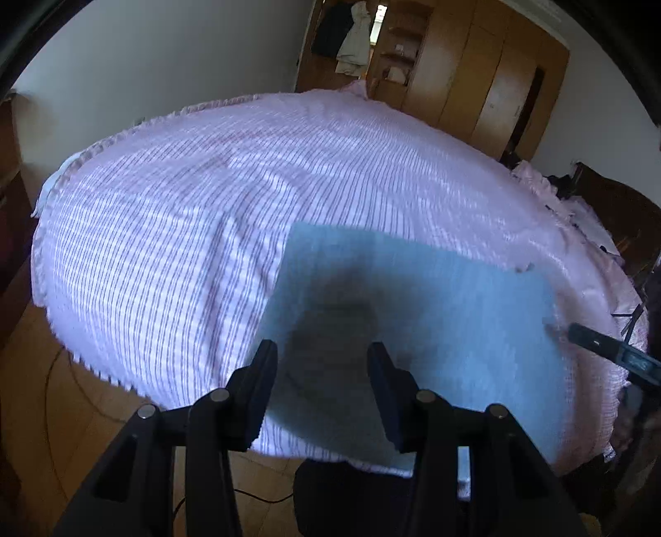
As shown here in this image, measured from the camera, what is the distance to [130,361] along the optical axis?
0.162m

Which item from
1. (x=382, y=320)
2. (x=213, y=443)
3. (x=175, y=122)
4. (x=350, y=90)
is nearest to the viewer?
(x=213, y=443)

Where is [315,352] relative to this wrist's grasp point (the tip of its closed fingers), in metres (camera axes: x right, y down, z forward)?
(-0.002, 0.007, 0.015)

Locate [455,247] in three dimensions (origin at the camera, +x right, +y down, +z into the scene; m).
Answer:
(0.144, -0.036, 0.240)

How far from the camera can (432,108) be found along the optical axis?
1.962m

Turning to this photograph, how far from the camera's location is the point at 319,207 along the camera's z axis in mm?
224

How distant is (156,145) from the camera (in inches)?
9.38

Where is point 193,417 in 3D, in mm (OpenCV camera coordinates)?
(-37, 40, 60)

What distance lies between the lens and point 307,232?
17.8 centimetres

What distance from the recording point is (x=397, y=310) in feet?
0.525

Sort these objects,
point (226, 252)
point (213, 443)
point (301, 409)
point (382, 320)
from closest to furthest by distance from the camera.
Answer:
1. point (213, 443)
2. point (301, 409)
3. point (382, 320)
4. point (226, 252)

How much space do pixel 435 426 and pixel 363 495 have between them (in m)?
0.159

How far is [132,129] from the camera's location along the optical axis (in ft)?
0.968

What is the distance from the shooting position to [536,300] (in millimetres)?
184

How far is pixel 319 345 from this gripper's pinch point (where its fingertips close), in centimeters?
1.7

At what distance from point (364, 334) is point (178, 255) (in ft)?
0.488

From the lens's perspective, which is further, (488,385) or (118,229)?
(118,229)

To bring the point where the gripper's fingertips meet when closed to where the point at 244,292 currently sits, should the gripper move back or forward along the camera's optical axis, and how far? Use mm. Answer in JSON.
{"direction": "forward", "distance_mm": 53}

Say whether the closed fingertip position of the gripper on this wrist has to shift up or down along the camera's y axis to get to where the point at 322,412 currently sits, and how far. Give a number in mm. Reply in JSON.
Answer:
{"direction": "down", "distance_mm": 40}

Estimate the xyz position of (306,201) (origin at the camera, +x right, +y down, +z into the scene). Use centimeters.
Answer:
(-1.2, -7.4, 22.6)

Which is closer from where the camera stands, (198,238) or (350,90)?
(198,238)

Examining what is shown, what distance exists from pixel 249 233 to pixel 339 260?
0.082 meters

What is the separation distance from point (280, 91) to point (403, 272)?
10.559 ft

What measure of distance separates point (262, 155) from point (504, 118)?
112.39 inches

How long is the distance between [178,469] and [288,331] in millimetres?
566

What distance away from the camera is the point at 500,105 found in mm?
1604

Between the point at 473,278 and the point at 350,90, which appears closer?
the point at 473,278
